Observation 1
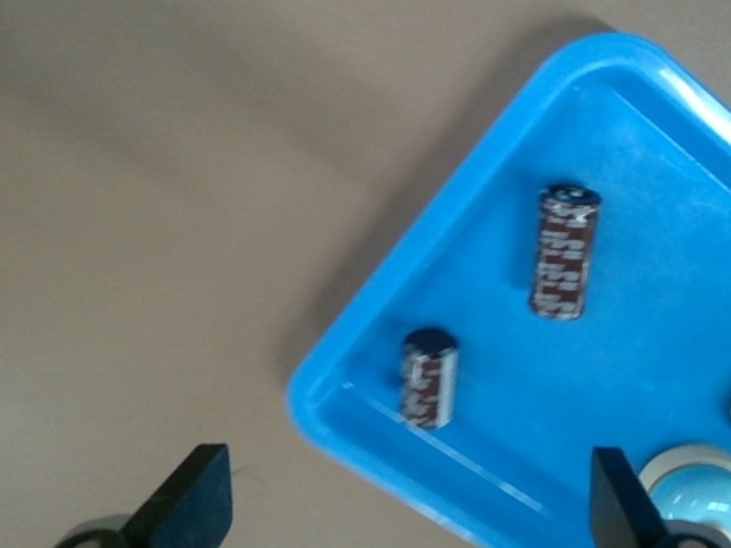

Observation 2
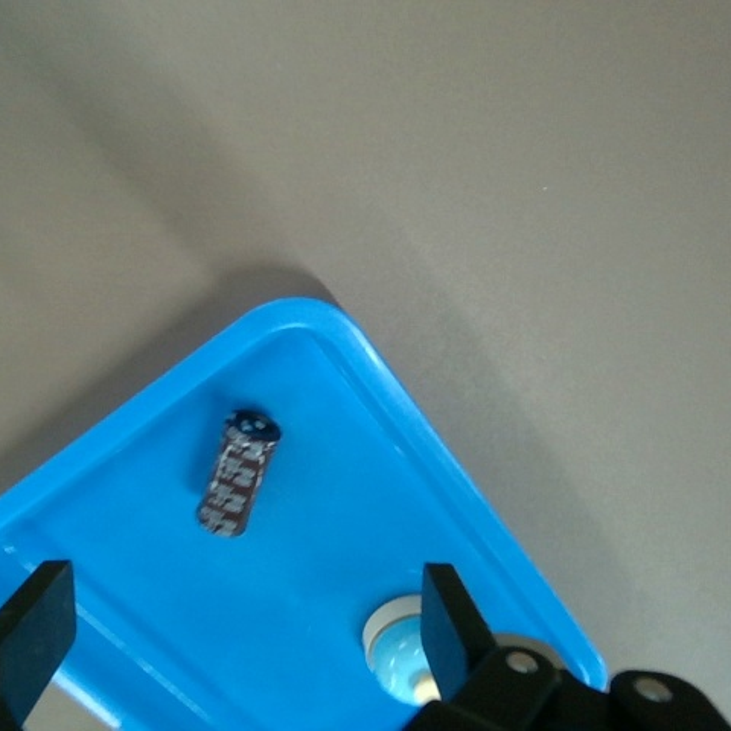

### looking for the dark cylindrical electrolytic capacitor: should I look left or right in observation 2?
left

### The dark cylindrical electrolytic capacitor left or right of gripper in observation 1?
right

